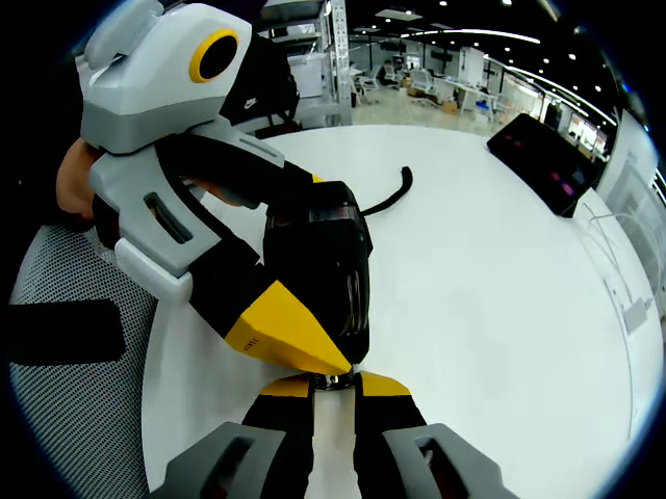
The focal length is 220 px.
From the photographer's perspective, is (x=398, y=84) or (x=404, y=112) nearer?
(x=404, y=112)

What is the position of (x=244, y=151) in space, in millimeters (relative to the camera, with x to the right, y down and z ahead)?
(-55, -69, 113)

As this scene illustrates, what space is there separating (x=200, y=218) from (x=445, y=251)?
187mm

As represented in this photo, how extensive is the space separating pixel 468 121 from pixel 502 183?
338.8cm

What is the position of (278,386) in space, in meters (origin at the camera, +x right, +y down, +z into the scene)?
(-0.025, 0.054, 0.085)

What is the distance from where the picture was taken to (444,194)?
23.0 centimetres

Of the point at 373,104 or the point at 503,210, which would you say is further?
the point at 373,104

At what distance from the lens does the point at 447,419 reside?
102mm

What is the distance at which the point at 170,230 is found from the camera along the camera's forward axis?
63 mm

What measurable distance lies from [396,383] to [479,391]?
0.080 meters

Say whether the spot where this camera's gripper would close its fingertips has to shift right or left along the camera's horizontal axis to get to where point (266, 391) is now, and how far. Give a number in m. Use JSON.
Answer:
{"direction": "left", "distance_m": 0.033}

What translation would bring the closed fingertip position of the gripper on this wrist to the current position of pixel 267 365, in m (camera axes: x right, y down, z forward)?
(-0.050, 0.008, 0.011)

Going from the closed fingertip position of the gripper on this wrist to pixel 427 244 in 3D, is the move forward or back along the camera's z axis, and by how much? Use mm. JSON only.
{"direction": "forward", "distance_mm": 62}

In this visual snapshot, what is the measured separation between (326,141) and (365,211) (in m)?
0.216

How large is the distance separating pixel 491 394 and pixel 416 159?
306 mm

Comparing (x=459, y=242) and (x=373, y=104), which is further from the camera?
(x=373, y=104)

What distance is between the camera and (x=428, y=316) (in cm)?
14.8

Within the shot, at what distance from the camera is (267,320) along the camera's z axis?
0.066m

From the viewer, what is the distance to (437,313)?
0.148m

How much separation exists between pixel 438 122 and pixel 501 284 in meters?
3.050

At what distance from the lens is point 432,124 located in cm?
215.8

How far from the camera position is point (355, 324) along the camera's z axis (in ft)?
0.321

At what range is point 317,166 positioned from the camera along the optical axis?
28.5 cm

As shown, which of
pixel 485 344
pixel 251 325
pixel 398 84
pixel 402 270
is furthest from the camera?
pixel 398 84

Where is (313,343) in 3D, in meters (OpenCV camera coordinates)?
(-0.008, 0.028, 0.075)

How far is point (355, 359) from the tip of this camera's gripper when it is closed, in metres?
0.017

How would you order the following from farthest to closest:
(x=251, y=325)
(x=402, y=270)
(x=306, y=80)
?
(x=306, y=80) > (x=402, y=270) > (x=251, y=325)
